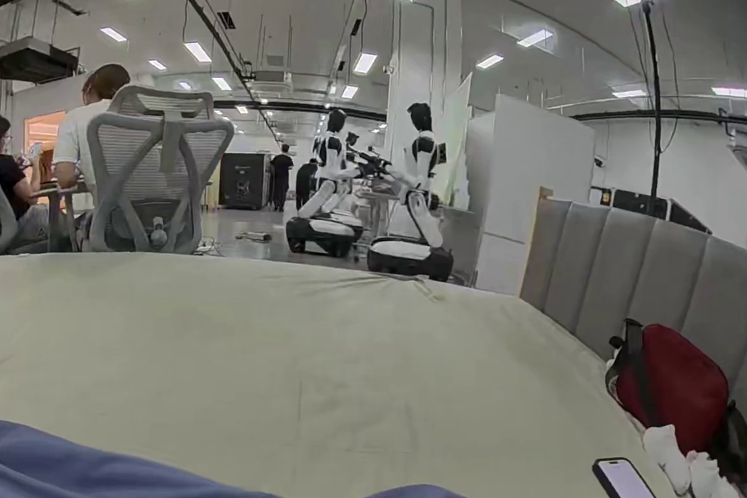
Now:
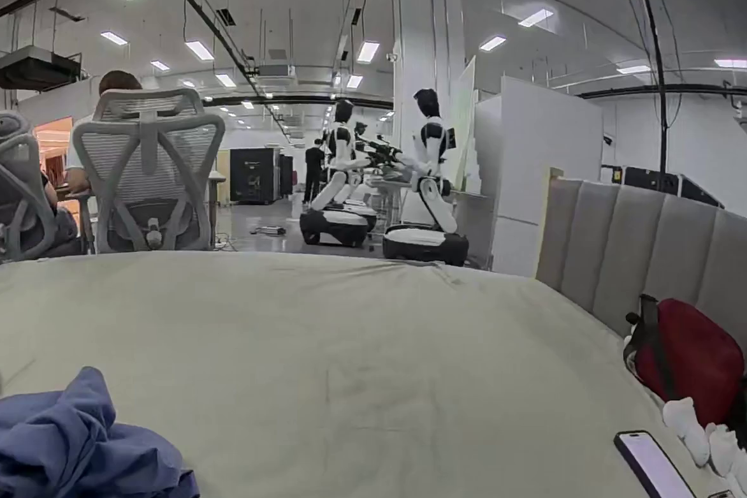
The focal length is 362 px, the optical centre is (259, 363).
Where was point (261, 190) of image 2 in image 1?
[250, 195]
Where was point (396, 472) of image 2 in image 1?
[365, 496]
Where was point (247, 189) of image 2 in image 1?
[236, 194]
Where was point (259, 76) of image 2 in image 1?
[255, 81]
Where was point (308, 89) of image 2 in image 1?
[303, 97]
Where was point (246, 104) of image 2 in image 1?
[240, 108]
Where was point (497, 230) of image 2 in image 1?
[483, 247]
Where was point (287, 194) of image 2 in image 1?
[276, 201]
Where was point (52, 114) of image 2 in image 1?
[46, 107]
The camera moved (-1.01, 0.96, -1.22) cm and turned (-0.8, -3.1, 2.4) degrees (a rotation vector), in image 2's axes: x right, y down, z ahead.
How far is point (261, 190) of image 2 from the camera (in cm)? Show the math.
In image 1: (250, 195)
Lens distortion: too large to triangulate
Estimated depth ~ 646.7 cm
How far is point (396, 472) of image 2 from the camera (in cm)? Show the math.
In image 1: (365, 496)
Lens distortion: too large to triangulate
Estimated depth ~ 29.9 cm
